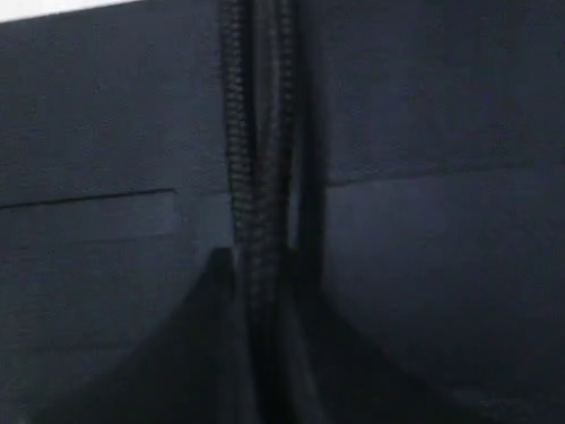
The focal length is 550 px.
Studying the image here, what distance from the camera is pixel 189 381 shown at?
0.07m

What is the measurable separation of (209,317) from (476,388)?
0.06 m

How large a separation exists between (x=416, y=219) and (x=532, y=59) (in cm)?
4.4

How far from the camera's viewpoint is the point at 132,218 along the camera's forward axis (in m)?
0.14

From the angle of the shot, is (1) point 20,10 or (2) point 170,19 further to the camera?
(1) point 20,10

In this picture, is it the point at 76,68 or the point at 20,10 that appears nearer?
the point at 76,68

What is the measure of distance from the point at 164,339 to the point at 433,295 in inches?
2.45

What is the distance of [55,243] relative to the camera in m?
0.14

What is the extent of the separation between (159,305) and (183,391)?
2.58 inches

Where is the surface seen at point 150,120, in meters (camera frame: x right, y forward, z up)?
(-0.034, 0.139, 0.023)

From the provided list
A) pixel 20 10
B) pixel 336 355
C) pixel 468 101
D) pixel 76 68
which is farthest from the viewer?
pixel 20 10

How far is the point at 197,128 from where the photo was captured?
0.446ft

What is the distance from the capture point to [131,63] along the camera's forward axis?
143mm

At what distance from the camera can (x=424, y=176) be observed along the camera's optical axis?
12.6 centimetres

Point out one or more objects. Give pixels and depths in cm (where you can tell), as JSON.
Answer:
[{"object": "ribbed lid", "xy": [444, 104], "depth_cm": 12.7}, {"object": "cord", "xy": [274, 92]}]

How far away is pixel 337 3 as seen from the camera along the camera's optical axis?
0.448ft

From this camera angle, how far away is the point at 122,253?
0.14 metres

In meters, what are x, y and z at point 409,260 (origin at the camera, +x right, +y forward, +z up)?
(0.028, 0.124, -0.010)
